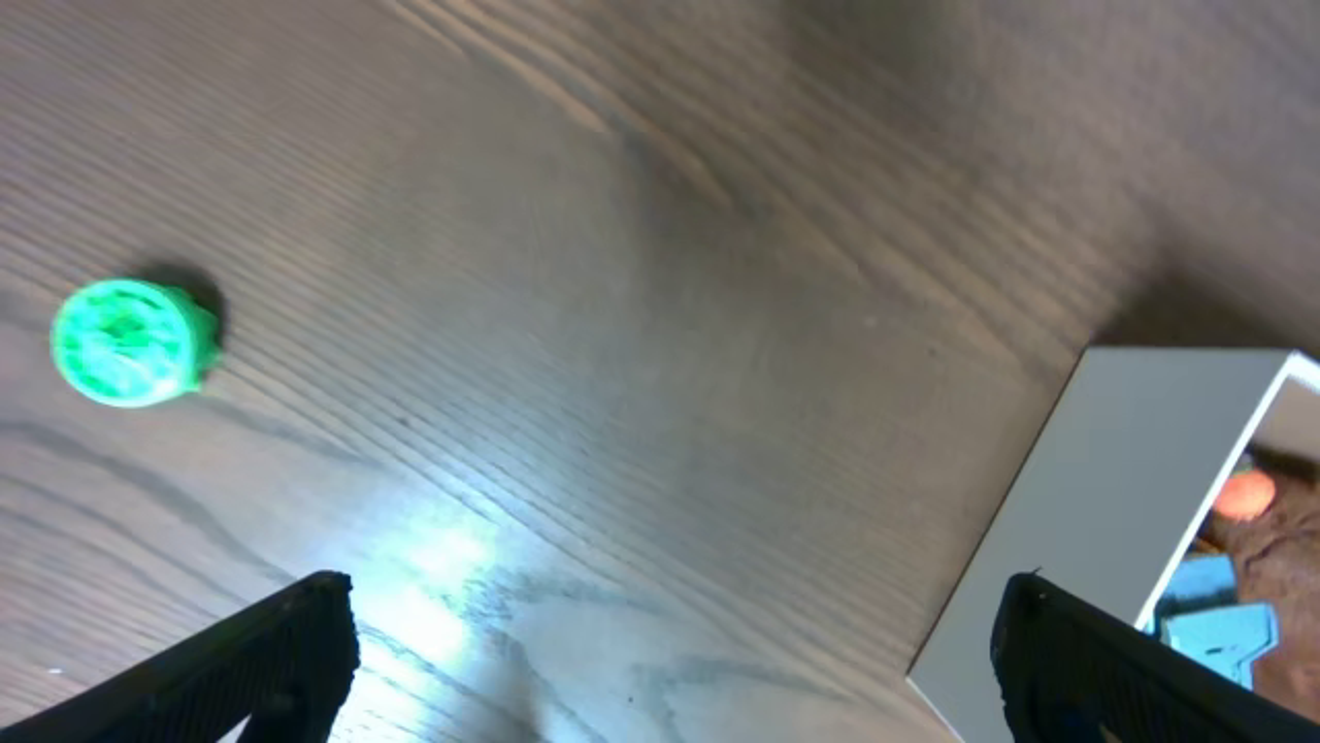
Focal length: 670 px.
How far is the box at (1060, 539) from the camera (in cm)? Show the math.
Real size ≈ 20.5 cm
Edge pixels: (910, 681), (1262, 349)
Apparent size = √((1262 - 910)² + (681 - 349)²) = 484 px
Depth = focal length · real size / apparent size = 670 · 20.5 / 484 = 28.4 cm
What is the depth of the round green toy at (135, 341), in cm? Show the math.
Real size ≈ 5.1 cm
Edge pixels: (135, 281), (135, 407)
Apparent size = 407 - 281 = 126 px
Depth = focal length · real size / apparent size = 670 · 5.1 / 126 = 27.1 cm
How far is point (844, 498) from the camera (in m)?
0.322
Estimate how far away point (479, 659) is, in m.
0.312
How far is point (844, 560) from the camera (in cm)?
32.3
